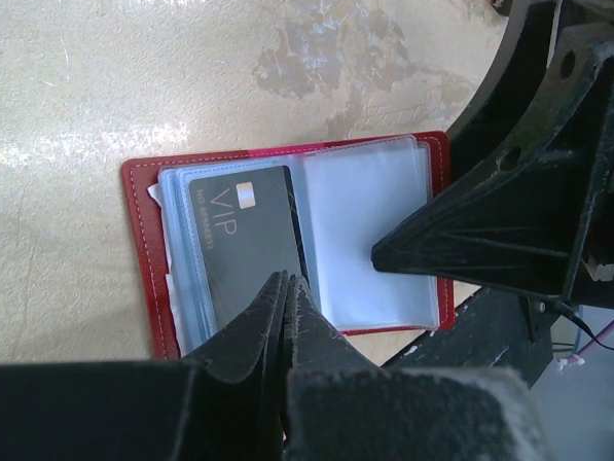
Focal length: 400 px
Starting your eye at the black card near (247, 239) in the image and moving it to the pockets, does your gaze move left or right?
Right.
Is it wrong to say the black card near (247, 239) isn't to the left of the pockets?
Yes.
